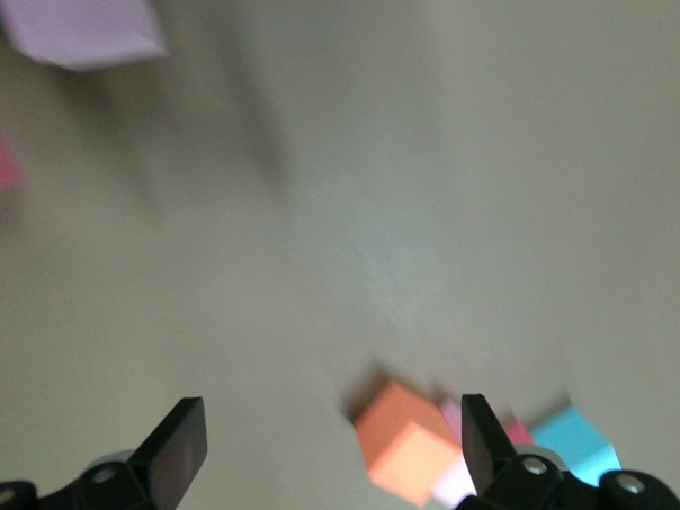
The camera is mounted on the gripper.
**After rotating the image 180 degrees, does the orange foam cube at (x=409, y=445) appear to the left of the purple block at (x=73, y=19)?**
yes

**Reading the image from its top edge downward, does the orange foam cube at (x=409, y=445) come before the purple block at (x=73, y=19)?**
no

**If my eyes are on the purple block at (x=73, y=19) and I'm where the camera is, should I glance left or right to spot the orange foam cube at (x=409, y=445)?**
right

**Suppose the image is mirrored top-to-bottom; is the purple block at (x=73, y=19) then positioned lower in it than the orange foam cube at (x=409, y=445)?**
yes

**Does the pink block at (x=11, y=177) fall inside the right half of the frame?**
no

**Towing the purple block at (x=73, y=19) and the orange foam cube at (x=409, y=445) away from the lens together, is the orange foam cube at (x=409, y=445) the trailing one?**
no

